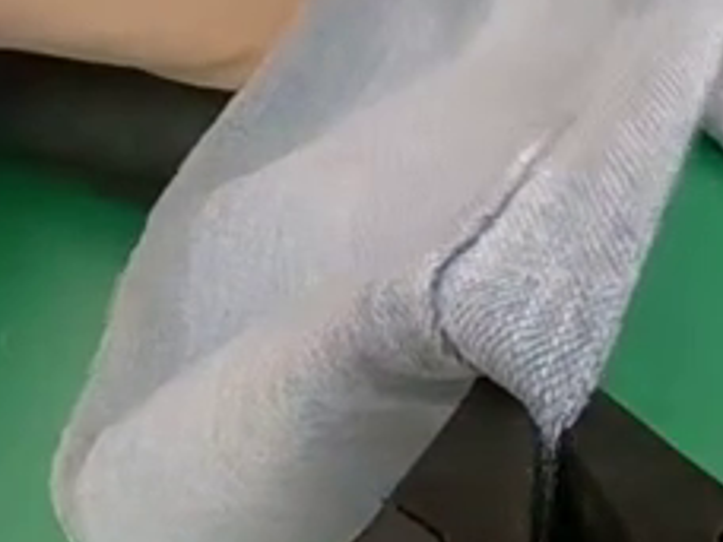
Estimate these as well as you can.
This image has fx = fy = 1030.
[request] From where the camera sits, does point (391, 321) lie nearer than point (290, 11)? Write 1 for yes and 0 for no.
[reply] 1
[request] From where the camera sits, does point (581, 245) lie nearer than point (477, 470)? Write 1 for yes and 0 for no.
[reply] 0
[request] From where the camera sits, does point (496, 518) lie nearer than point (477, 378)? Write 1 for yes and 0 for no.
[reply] 1
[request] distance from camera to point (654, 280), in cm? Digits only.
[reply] 47
